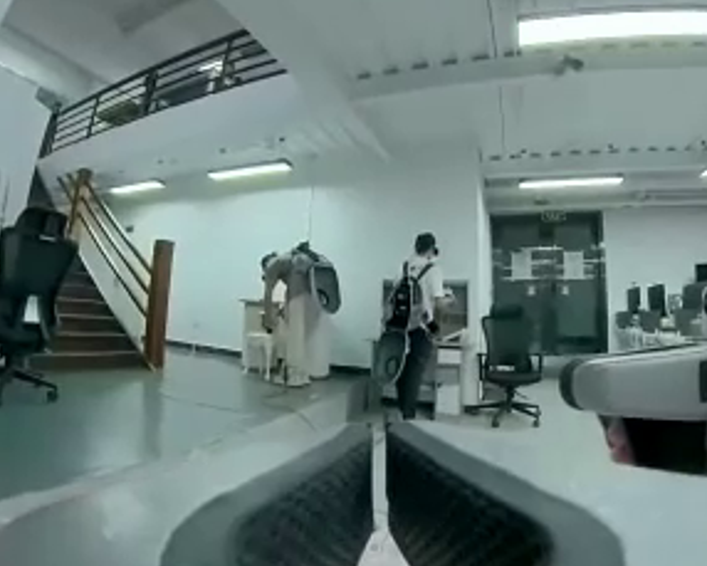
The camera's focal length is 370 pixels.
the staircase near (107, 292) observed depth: 4.10 m
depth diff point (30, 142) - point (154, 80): -2.08 m
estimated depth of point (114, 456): 1.53 m
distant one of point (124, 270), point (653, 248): Point (653, 248)
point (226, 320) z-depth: 4.64 m
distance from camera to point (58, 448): 1.44 m
